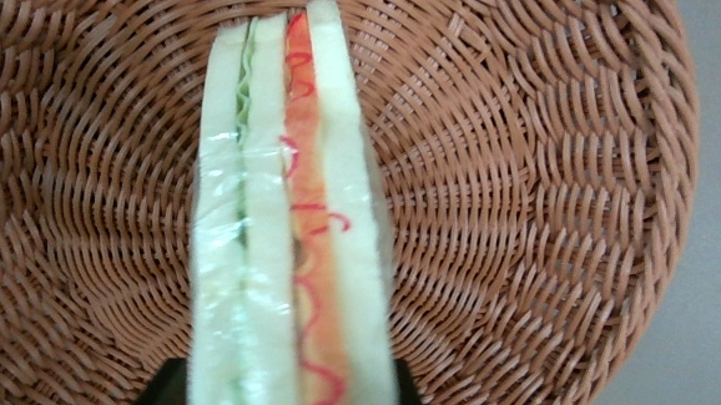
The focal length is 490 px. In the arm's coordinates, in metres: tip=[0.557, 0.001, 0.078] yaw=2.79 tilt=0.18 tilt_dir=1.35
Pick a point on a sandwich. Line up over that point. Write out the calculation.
Sandwich: pixel (291, 229)
Going straight down, the gripper lands at: (289, 378)
Gap right in the picture: about 0.004 m
Gap up in the picture: about 0.060 m
Picture right, in the arm's axes = (cos(yaw), sin(yaw)) = (cos(2.79), sin(2.79)) = (-0.939, 0.344)
Picture up, in the arm's axes = (-sin(yaw), cos(yaw)) = (-0.344, -0.939)
Move = gap right * picture right + gap up * picture up = 0.004 * (-0.939, 0.344) + 0.060 * (-0.344, -0.939) = (-0.024, -0.055) m
Goal = tip + move = (0.557, 0.001) + (-0.024, -0.055) = (0.533, -0.054) m
Distance to move = sqrt((-0.024)^2 + (-0.055)^2) = 0.060 m
Lined up already (within 0.02 m)? 0.060 >= 0.02, so no
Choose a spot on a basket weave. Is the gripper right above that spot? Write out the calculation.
Basket weave: pixel (522, 167)
Going straight down, the gripper lands at: (289, 378)
Gap right in the picture: about 0.102 m
Gap up in the picture: about 0.054 m
Picture right, in the arm's axes = (cos(yaw), sin(yaw)) = (cos(2.79), sin(2.79)) = (-0.939, 0.344)
Picture up, in the arm's axes = (-sin(yaw), cos(yaw)) = (-0.344, -0.939)
Move = gap right * picture right + gap up * picture up = 0.102 * (-0.939, 0.344) + 0.054 * (-0.344, -0.939) = (-0.114, -0.016) m
Goal = tip + move = (0.557, 0.001) + (-0.114, -0.016) = (0.443, -0.015) m
Distance to move = sqrt((-0.114)^2 + (-0.016)^2) = 0.115 m
Lined up (within 0.02 m)? 0.115 >= 0.02, so no
